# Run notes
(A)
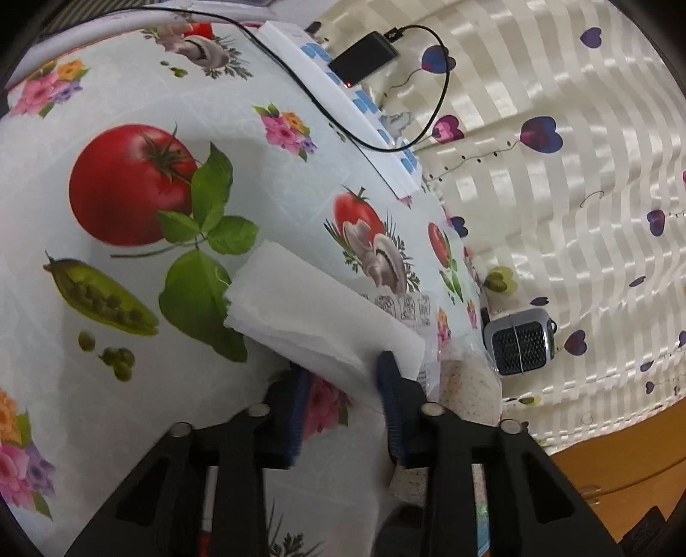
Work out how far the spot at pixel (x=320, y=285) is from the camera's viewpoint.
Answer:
around 11.6 centimetres
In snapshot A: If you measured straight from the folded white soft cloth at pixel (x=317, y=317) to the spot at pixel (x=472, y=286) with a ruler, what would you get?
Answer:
around 42.6 centimetres
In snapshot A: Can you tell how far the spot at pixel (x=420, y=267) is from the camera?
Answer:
around 27.3 centimetres
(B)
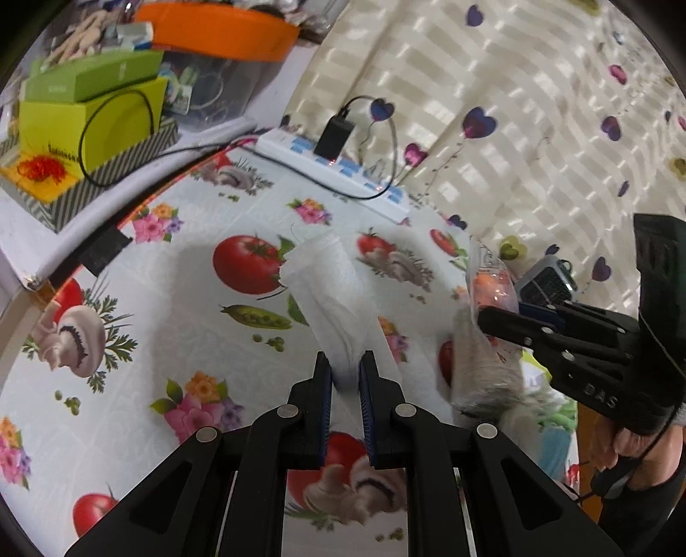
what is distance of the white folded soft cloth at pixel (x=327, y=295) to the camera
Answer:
around 11.1 centimetres
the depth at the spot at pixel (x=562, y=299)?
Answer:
around 39.6 centimetres
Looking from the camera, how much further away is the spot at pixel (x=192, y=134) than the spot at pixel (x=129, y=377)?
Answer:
around 19.0 centimetres
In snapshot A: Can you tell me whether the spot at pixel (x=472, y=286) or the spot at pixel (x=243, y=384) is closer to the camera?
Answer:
the spot at pixel (x=243, y=384)
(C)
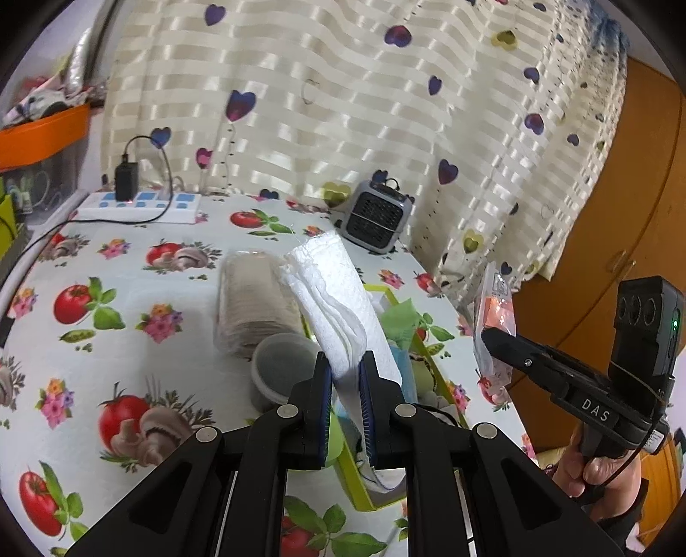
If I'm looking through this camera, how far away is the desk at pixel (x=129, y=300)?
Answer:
around 24.9 centimetres
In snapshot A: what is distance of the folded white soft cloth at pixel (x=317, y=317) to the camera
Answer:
around 10.8 centimetres
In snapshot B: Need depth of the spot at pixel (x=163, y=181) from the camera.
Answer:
around 24.7 centimetres
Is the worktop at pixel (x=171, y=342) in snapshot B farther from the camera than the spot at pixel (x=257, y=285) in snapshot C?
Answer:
nope
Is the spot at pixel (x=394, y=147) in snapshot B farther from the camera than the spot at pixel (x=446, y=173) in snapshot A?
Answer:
yep
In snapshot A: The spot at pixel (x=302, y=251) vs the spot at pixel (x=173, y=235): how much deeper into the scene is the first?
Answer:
around 5.6 centimetres
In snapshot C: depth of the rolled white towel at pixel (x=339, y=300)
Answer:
around 11.6 centimetres
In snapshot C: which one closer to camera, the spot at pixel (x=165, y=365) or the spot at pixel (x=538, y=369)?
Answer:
the spot at pixel (x=538, y=369)
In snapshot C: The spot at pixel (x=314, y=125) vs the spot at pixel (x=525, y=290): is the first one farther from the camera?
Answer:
nope
